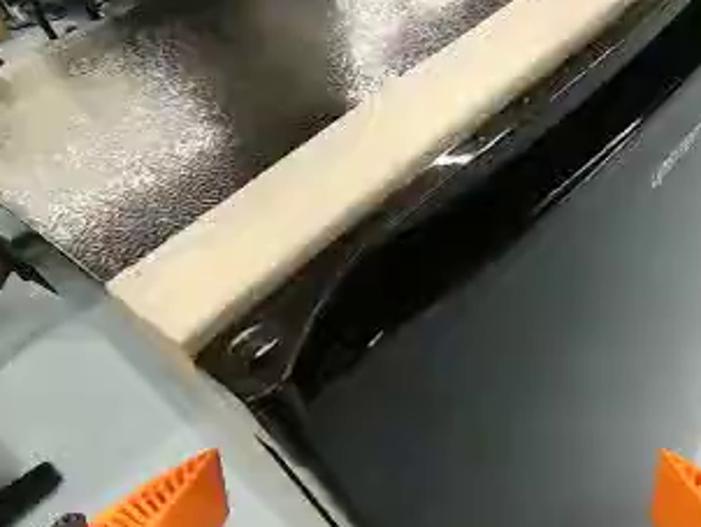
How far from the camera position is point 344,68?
277mm

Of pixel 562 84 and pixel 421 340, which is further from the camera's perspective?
pixel 562 84

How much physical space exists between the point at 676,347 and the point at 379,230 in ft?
1.106

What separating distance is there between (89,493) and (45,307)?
751 millimetres

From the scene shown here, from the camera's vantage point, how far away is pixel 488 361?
201 millimetres

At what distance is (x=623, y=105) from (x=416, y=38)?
0.106 metres

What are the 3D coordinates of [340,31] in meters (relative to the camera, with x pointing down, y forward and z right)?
(-0.120, 0.316, -0.003)

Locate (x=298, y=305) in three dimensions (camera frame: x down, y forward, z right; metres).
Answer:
(0.013, 0.162, -0.014)

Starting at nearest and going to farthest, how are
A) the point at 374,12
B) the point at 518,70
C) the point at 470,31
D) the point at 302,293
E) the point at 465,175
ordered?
the point at 302,293
the point at 465,175
the point at 518,70
the point at 470,31
the point at 374,12

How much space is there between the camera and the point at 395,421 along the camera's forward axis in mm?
176

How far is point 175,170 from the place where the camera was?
0.806 ft

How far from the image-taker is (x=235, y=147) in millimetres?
246

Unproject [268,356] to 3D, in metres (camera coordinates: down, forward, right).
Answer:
(0.025, 0.151, -0.021)

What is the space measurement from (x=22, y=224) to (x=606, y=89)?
0.835 ft

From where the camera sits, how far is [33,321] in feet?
5.584

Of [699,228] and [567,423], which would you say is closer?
[567,423]

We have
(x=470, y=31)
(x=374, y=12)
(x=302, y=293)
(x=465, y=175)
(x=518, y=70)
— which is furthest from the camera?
(x=374, y=12)

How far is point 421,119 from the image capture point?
0.710 feet

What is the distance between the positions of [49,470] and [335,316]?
1281 mm

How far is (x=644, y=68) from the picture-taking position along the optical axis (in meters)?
0.235

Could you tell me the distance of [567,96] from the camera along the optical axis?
0.215m

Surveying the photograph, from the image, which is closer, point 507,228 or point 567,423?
point 507,228

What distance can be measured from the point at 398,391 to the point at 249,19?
11.10 inches
